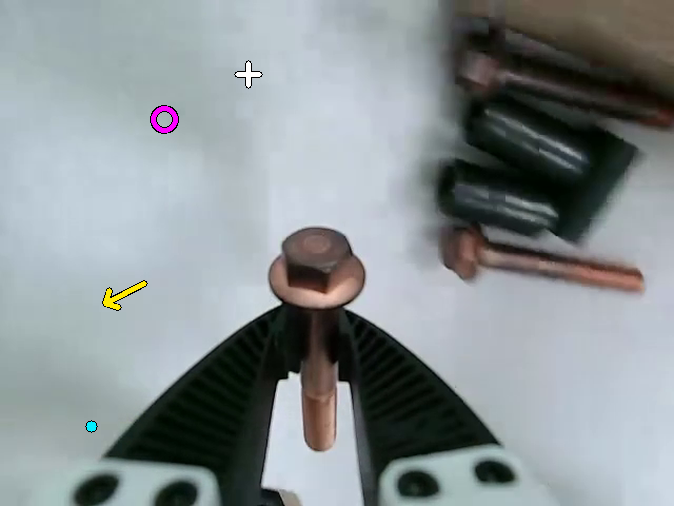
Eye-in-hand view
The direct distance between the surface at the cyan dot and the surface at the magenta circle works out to 14.7cm.
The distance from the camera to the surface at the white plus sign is 15.6cm.
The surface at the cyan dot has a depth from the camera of 21.8cm.
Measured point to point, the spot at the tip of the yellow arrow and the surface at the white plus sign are 10.7cm apart.
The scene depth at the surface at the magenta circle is 16.3cm.
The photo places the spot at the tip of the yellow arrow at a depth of 19.1cm.
